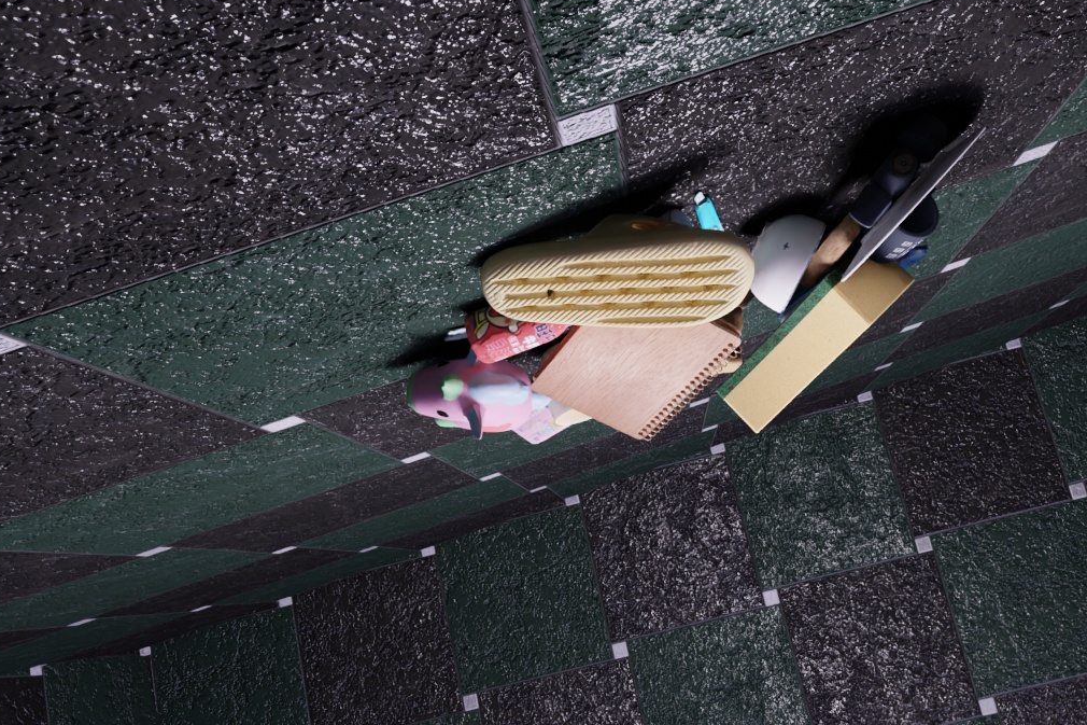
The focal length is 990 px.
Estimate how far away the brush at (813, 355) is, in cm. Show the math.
Edge pixels: (734, 413), (893, 263)
Real size across the line of sight ≈ 28.0 cm
Size in pixels = √((893 − 734)² + (413 − 263)²) = 219 px
Depth = focal length × real size ÷ size in pixels = 990 × 28.0 ÷ 219 = 126.6 cm
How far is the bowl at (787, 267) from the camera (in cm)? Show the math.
Edge pixels: (806, 215), (762, 303)
Real size across the line of sight ≈ 11.2 cm
Size in pixels = √((806 − 762)² + (303 − 215)²) = 98 px
Depth = focal length × real size ÷ size in pixels = 990 × 11.2 ÷ 98 = 113.1 cm
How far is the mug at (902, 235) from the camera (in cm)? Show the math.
Edge pixels: (935, 199), (877, 261)
Real size across the line of sight ≈ 10.1 cm
Size in pixels = √((935 − 877)² + (261 − 199)²) = 85 px
Depth = focal length × real size ÷ size in pixels = 990 × 10.1 ÷ 85 = 117.6 cm
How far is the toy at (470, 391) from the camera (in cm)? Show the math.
Edge pixels: (410, 407), (529, 374)
Real size across the line of sight ≈ 15.0 cm
Size in pixels = √((529 − 410)² + (407 − 374)²) = 123 px
Depth = focal length × real size ÷ size in pixels = 990 × 15.0 ÷ 123 = 120.7 cm
